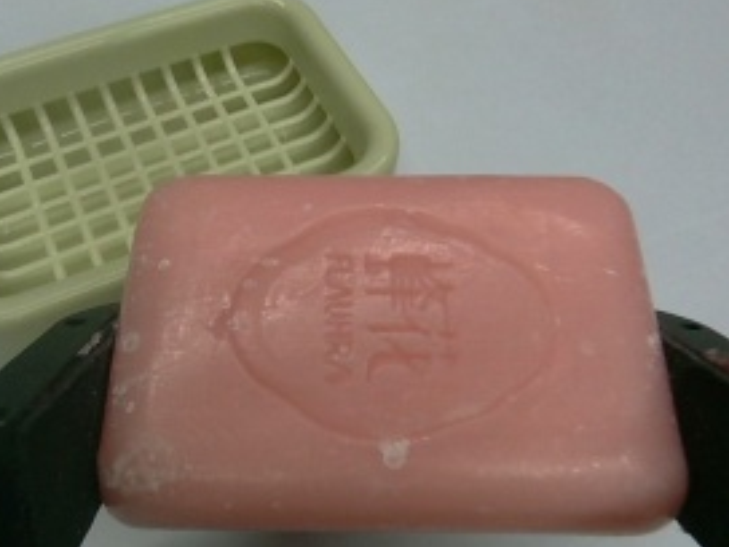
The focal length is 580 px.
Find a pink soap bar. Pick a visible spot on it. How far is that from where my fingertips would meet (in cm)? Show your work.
Where the fingertips would meet: at (363, 339), depth ~ 11.4 cm
Pink soap bar: at (389, 363), depth ~ 7.3 cm
Ahead = object depth - fingertip depth = 7.3 - 11.4 = -4.1 cm
Right of the fingertips ~ 0.0 cm
Down from the fingertips ~ 0.0 cm
Total distance = sqrt(ahead**2 + right**2 + down**2) = sqrt((-4.1)**2 + 0.0**2 + 0.0**2) = 4.1 cm
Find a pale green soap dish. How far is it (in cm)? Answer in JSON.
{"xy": [215, 87], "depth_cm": 18.3}
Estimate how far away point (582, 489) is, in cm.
6.8
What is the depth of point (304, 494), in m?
0.068
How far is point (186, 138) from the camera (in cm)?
17.0
